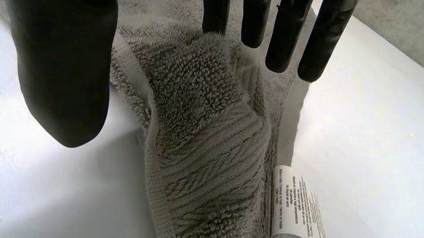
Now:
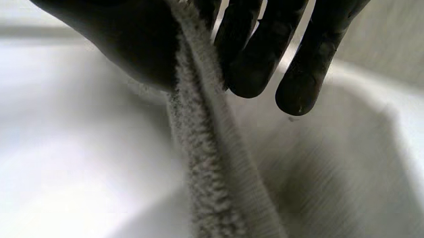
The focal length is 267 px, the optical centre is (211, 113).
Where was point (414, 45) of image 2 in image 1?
out of view
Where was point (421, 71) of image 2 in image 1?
[384, 10]
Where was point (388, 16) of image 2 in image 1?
out of view
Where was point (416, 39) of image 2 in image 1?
out of view
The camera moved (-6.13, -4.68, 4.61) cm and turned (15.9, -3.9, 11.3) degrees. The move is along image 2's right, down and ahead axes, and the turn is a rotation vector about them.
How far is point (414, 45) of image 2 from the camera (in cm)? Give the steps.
Same point in image 1: out of view, so can't triangulate
Depth by eye ≈ 55.9 cm
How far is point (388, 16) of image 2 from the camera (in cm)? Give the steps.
Same point in image 1: out of view, so can't triangulate
Depth by eye ≈ 57.5 cm
